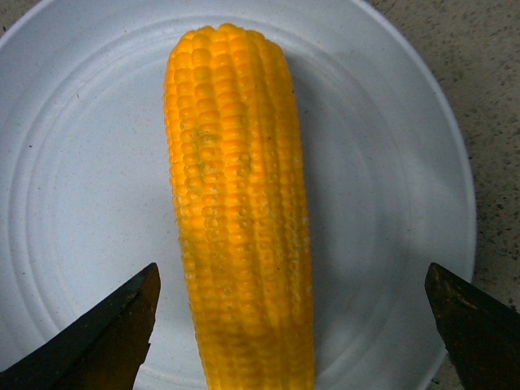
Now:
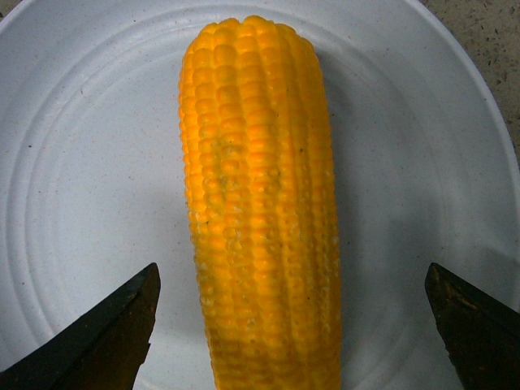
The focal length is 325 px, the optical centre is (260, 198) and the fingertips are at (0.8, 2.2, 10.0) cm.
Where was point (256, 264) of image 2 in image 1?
[231, 238]
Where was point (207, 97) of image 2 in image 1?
[186, 93]
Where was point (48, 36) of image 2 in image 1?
[47, 46]
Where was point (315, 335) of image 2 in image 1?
[286, 302]
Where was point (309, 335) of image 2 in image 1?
[280, 303]
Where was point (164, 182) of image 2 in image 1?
[154, 176]
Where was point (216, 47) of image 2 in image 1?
[194, 51]
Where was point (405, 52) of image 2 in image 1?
[367, 53]
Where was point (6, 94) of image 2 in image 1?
[9, 99]
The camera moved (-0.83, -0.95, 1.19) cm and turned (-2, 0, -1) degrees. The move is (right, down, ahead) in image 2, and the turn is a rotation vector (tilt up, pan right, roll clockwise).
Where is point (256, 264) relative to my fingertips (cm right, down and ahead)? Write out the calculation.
Same point in image 1: (231, 238)
Lens distortion: small
Corrected for the turn = (231, 238) rotated by (2, 0, 1) degrees = (231, 226)
Shift in y = 226 - 264 = -38 px
Pixels from centre = 226 - 198 = 28 px
Depth = (focal length * move down - pixels from centre * move ahead) / shift = (325 * (-0.95) - 28 * 1.19) / (-38) = (-308.75 - 33.32) / (-38) = -342.07 / (-38) = 9.0 cm
Right of the camera = (x - centre x) * depth / focal length = (256 - 260) * 9.0 / 325 = -0.1 cm
Down from the camera = (y - centre y) * depth / focal length = (264 - 198) * 9.0 / 325 = 1.8 cm
Offset = (right, down, depth) - fingertips = (-0.1, 1.8, 9.0) - (0.8, 2.2, 10.0) = (-0.9, -0.4, -1.0) cm
If I closed now, would that point be between the fingertips? yes
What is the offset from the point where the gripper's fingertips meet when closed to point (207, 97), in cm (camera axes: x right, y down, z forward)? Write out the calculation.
Same point in image 1: (186, 93)
Lens distortion: small
Corrected for the turn = (186, 93) rotated by (2, 0, 1) degrees = (187, 79)
Shift in x = 187 - 207 = -20 px
Pixels from centre = 187 - 260 = -73 px
Depth = (focal length * move right - pixels from centre * move ahead) / shift = (325 * (-0.83) - (-73) * 1.19) / (-20) = (-269.75 - (-86.87)) / (-20) = -182.88 / (-20) = 9.1 cm
Right of the camera = (x - centre x) * depth / focal length = (207 - 260) * 9.1 / 325 = -1.5 cm
Down from the camera = (y - centre y) * depth / focal length = (97 - 198) * 9.1 / 325 = -2.8 cm
Offset = (right, down, depth) - fingertips = (-1.5, -2.8, 9.1) - (0.8, 2.2, 10.0) = (-2.3, -5.0, -0.9) cm
If I closed now, would that point be between the fingertips? no
